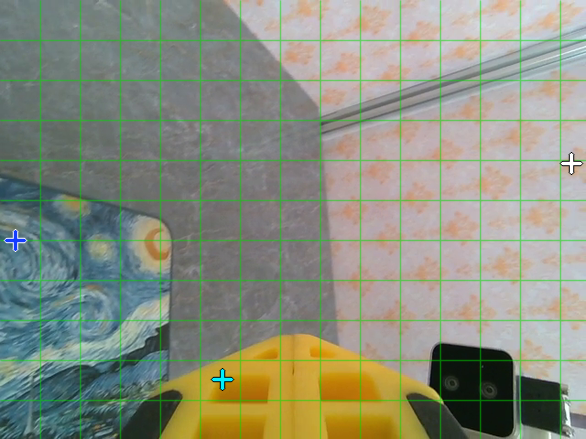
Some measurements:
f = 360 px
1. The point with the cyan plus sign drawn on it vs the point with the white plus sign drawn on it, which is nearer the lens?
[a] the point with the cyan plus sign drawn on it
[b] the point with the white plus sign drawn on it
[a] the point with the cyan plus sign drawn on it
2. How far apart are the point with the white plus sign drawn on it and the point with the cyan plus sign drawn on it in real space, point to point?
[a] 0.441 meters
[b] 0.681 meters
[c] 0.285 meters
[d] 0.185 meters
[b] 0.681 meters
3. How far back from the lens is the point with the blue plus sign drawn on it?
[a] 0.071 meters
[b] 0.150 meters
[b] 0.150 meters
